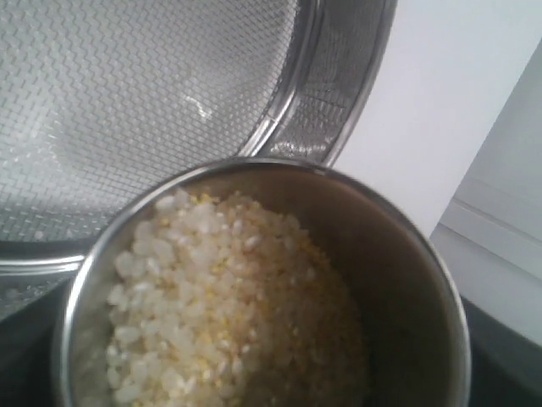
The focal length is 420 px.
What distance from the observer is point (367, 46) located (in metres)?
0.193

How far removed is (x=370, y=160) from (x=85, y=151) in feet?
0.731

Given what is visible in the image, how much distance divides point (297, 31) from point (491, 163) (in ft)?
2.815

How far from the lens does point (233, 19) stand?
196 mm

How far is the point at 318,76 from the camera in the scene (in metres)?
0.216

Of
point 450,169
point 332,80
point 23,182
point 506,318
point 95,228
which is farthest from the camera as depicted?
point 506,318

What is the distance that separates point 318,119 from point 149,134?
0.083 m

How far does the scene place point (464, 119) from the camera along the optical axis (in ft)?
1.389

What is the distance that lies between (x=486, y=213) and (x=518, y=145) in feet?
0.520

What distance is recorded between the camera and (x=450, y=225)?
38.23 inches

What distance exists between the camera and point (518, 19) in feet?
1.365

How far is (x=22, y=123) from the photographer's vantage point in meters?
0.154

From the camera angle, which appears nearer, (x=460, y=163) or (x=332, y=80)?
(x=332, y=80)

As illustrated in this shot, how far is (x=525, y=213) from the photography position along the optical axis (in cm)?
87.7

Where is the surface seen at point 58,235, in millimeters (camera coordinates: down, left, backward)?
(20, 86, -171)

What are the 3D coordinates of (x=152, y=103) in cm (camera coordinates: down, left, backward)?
(-3.7, 5.2, -18.6)

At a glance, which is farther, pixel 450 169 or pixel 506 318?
pixel 506 318

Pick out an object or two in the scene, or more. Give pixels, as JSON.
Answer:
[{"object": "steel cup", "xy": [407, 281]}]
